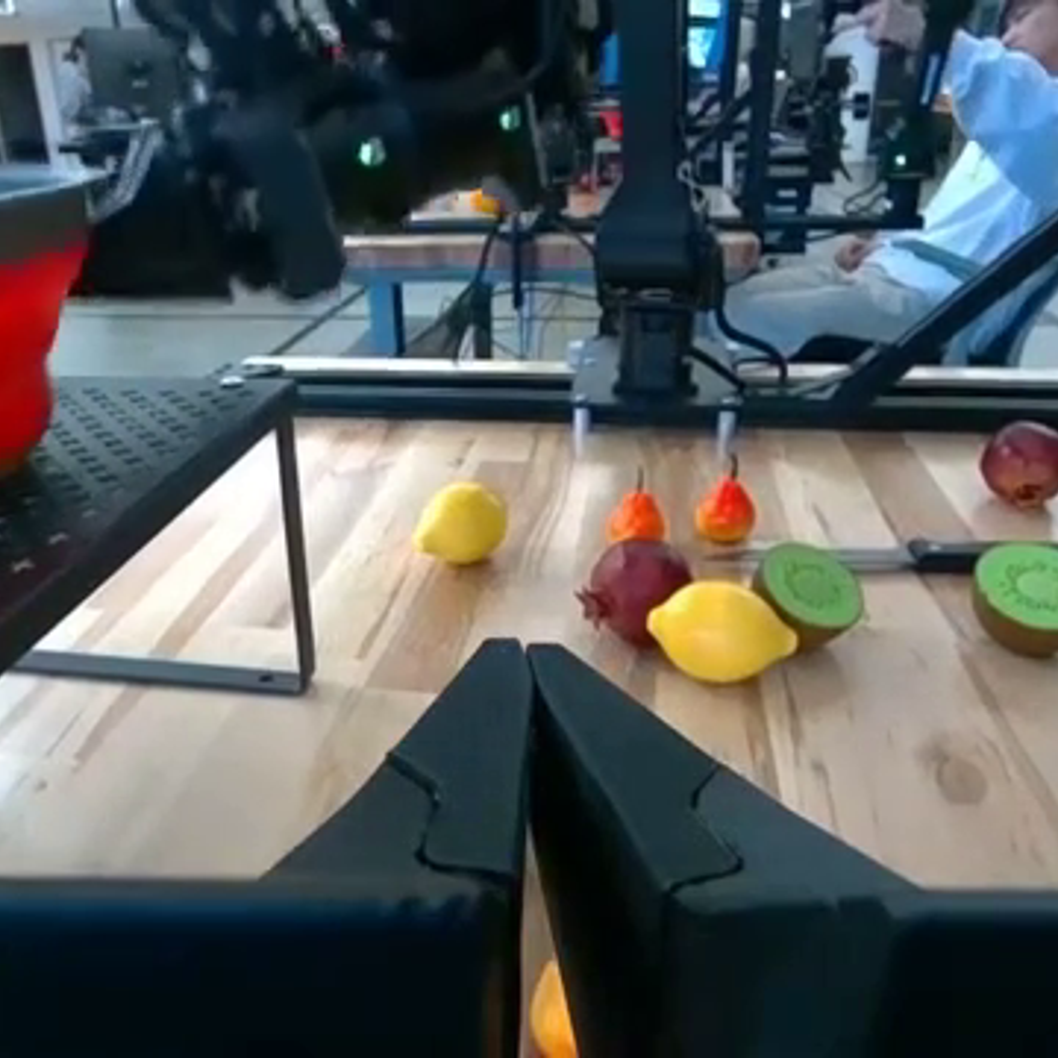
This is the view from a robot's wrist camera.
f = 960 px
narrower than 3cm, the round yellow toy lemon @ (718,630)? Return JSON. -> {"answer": false}
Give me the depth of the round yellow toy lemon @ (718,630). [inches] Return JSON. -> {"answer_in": 15.8}
